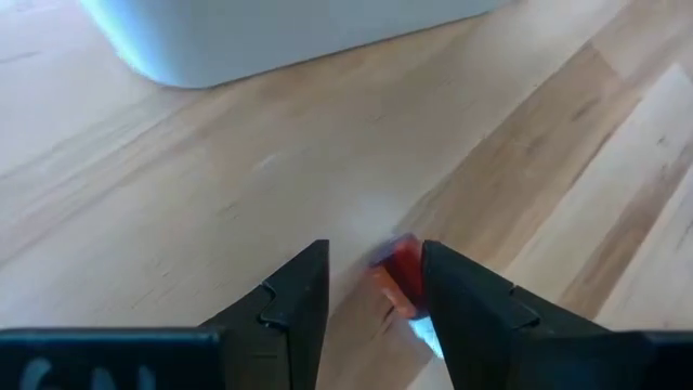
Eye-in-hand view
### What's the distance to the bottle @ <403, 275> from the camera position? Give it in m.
0.118

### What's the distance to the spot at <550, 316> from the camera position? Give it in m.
0.063

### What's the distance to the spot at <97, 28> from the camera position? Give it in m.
0.120

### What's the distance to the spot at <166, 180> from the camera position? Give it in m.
0.115

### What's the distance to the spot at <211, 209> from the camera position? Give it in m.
0.117

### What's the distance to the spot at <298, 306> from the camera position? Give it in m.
0.065

